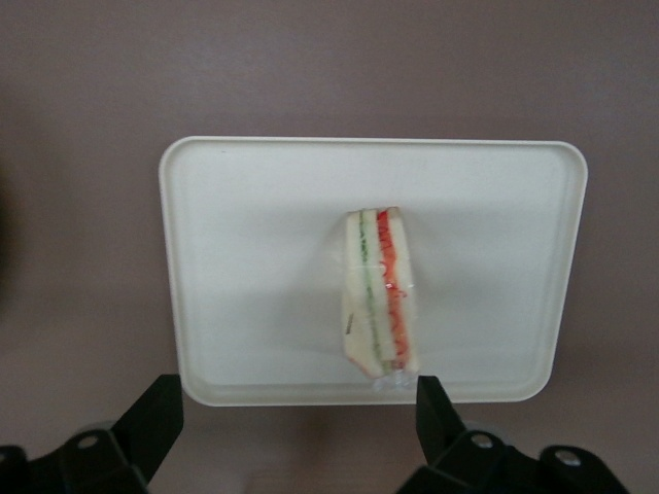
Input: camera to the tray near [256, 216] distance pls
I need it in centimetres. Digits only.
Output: 36.4
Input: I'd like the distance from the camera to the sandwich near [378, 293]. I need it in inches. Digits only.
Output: 12.7
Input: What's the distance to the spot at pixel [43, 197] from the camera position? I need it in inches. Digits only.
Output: 13.9
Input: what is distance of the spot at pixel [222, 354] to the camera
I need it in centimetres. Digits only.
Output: 40.2
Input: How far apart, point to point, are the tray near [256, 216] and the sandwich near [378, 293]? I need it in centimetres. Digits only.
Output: 13.1
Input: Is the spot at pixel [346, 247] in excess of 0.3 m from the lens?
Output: yes
